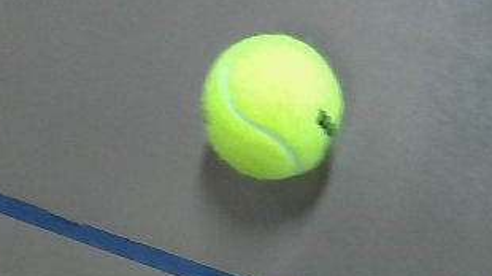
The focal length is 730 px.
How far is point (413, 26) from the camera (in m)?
0.392
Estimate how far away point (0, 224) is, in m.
0.383
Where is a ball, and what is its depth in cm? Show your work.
Pixel: (272, 91)
Endpoints: (272, 34), (272, 178)
Span in the image = 178 - 34 = 144 px
Real span ≈ 6.6 cm
Distance = focal length × real span / span in the image = 730 × 6.6 / 144 = 33.5 cm
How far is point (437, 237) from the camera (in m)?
0.370
